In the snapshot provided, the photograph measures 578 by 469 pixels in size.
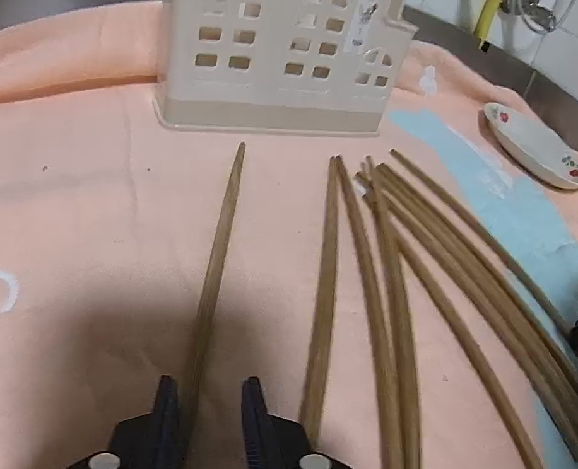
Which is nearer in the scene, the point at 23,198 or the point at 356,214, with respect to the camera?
the point at 23,198

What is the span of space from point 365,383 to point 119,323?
0.342 feet

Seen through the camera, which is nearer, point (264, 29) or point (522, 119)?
point (264, 29)

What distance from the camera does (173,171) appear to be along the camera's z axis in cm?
22.1

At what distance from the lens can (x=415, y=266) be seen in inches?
8.46

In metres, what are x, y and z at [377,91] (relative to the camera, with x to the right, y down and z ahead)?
(0.077, -0.120, 0.306)

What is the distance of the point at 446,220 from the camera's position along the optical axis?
0.260m

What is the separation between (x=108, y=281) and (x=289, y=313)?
3.15 inches

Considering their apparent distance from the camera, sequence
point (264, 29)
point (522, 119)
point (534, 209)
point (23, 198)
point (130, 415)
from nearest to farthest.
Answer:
point (130, 415) → point (23, 198) → point (264, 29) → point (534, 209) → point (522, 119)

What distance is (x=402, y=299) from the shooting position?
18.9 cm

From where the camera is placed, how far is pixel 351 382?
0.151m

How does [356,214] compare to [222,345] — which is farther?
[356,214]

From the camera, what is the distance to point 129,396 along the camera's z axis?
119mm

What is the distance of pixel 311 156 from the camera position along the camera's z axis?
277 millimetres

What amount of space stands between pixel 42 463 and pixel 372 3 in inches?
12.46

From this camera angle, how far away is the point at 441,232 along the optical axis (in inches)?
9.74

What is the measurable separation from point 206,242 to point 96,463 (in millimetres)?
130

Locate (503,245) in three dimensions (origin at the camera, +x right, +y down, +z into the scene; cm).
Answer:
(17.0, 0.2, 27.3)

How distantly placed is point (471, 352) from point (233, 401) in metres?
0.126

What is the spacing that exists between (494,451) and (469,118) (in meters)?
0.451

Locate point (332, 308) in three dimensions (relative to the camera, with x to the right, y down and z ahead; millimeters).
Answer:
(21, 33, 177)

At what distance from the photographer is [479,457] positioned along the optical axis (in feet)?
0.455

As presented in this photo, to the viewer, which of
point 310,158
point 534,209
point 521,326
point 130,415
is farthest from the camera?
point 534,209
